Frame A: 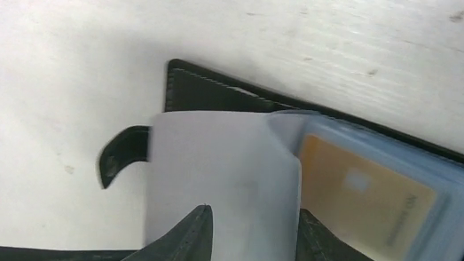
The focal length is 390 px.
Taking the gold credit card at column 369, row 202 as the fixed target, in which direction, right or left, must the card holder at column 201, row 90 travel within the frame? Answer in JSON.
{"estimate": "right"}

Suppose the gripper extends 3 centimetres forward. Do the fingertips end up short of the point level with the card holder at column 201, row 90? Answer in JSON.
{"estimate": true}

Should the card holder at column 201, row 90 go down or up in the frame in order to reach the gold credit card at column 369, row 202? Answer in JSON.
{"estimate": "down"}

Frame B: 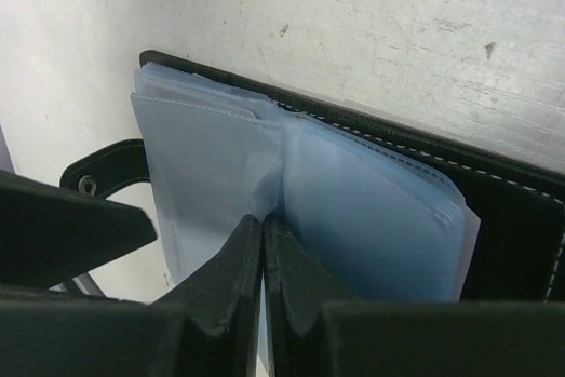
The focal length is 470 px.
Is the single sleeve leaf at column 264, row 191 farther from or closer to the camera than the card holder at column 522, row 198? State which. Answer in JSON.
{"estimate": "farther"}

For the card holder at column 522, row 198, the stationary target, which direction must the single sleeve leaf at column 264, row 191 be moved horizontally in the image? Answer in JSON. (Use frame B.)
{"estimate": "right"}

